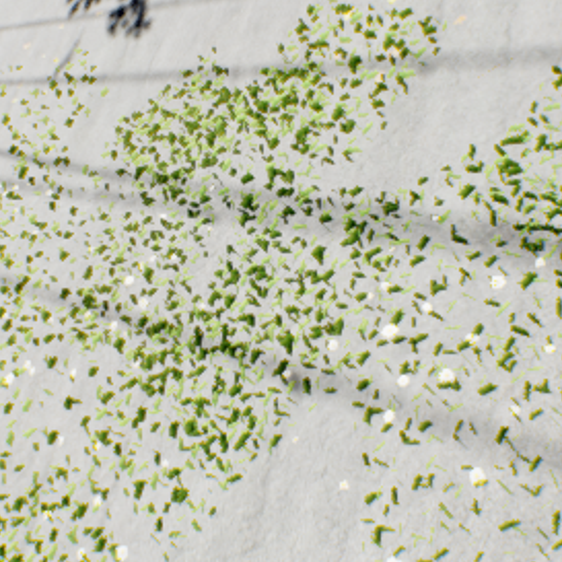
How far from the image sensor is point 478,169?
457 centimetres

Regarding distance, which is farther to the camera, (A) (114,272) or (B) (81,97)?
(B) (81,97)

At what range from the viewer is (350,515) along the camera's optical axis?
4.05 metres

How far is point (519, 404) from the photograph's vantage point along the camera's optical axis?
3.86m

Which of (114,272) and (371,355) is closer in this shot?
(371,355)

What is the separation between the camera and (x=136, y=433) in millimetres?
5082

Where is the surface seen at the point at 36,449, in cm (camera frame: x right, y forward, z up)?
(-204, 548, -138)

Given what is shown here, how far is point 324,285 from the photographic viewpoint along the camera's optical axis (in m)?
4.83

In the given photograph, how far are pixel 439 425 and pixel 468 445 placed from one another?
0.20m

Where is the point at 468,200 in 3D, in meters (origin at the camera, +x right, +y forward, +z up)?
(1.26, 4.55, 0.57)

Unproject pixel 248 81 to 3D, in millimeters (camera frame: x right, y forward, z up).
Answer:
(-331, 6282, 1975)

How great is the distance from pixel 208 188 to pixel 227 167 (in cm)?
25

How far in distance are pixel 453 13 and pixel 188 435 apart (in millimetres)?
3941

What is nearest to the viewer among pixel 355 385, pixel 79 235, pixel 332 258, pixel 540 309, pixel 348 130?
pixel 540 309

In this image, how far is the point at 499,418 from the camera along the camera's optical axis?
388cm

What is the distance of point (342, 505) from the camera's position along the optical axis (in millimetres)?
4098

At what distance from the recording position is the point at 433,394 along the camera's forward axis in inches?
160

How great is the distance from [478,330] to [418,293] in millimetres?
445

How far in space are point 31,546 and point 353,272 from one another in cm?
321

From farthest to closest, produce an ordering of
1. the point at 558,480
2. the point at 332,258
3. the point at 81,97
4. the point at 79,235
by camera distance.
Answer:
the point at 81,97, the point at 79,235, the point at 332,258, the point at 558,480

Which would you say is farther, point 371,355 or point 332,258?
point 332,258

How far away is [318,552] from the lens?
13.3 feet

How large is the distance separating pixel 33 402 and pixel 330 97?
373cm
